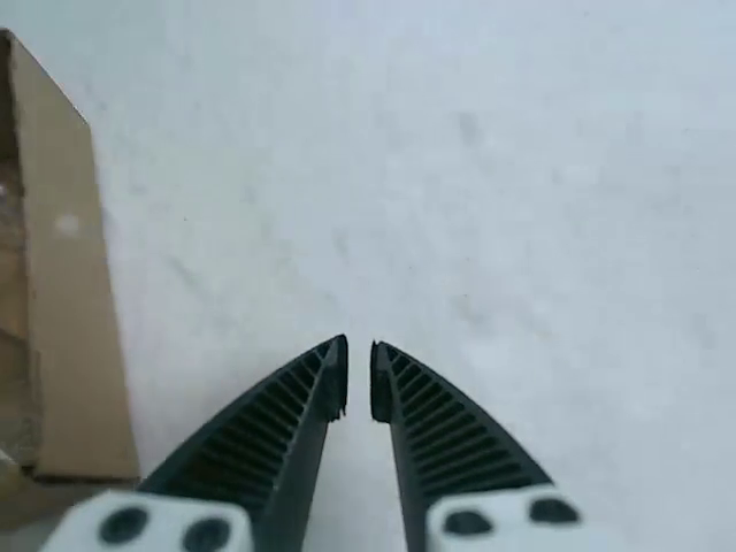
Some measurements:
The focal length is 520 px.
depth separation the box wall @ (63, 321) to pixel (419, 351) (mm)	42
point-to-point distance the box wall @ (63, 321)–pixel (419, 351) (mm)	118
point-to-point distance pixel (69, 190)–pixel (570, 535) (mm)	180
direct distance pixel (374, 83)–pixel (76, 370) (mm)	145
pixel (69, 190) distance from viewpoint (mm)	180
